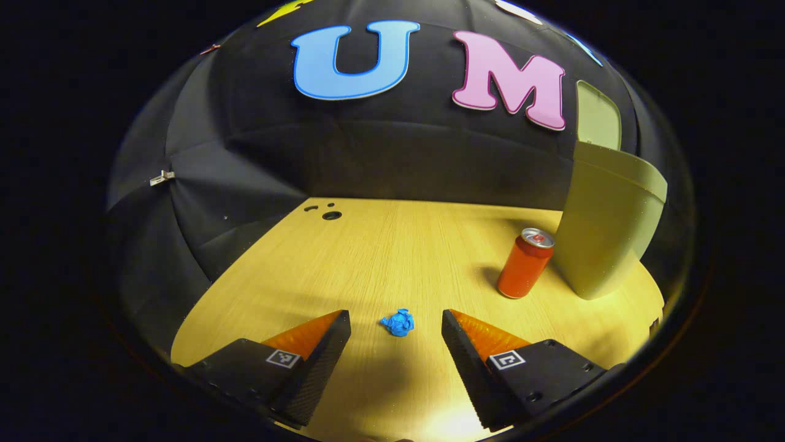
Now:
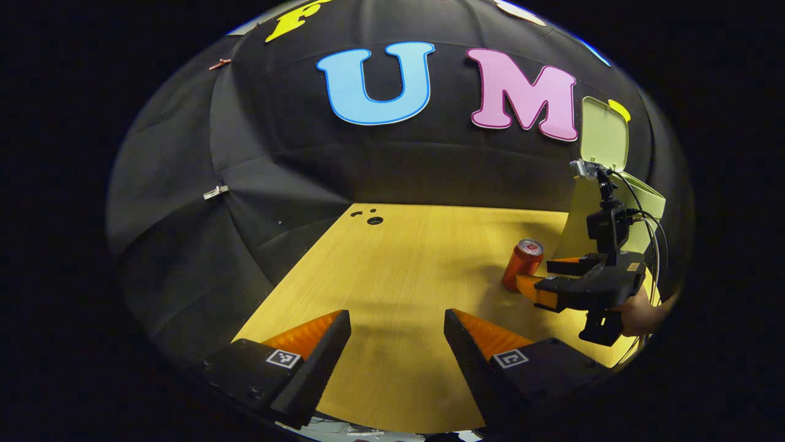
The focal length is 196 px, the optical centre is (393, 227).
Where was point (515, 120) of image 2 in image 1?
[501, 102]
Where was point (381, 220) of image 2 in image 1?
[340, 214]
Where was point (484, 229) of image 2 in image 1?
[463, 225]
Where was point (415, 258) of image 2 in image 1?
[381, 260]
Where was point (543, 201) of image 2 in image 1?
[527, 195]
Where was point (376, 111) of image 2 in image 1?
[342, 84]
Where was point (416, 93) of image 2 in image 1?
[392, 67]
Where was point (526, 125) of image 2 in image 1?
[512, 109]
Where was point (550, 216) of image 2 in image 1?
[534, 213]
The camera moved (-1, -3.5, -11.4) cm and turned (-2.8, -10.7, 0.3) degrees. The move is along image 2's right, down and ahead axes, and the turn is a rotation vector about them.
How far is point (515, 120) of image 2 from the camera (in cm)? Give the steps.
In image 1: (501, 102)
Lens distortion: too large to triangulate
Estimated depth ≈ 38.6 cm
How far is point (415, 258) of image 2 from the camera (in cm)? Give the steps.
In image 1: (381, 260)
Lens distortion: small
Corrected for the turn = (381, 260) rotated by (2.8, 10.7, -0.3) degrees = (418, 250)
Disparity in y = 250 - 258 = -8 px, too small to triangulate
Estimated depth ≈ 46.6 cm
